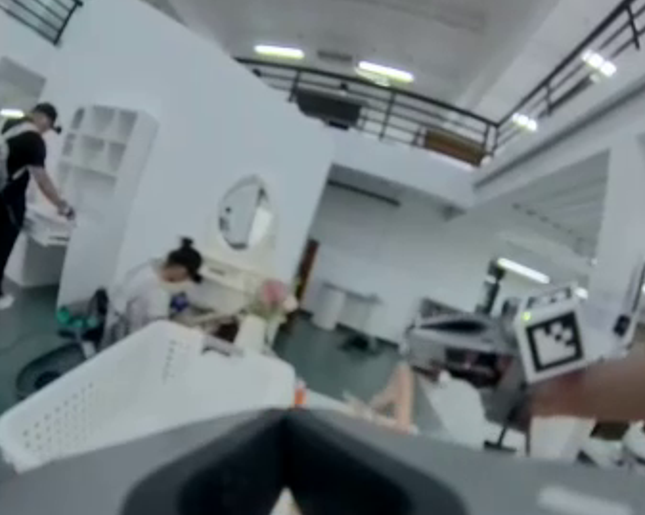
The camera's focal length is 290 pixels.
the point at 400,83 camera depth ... 6.31 m.
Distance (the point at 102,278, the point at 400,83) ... 7.18 m.
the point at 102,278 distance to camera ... 2.18 m.
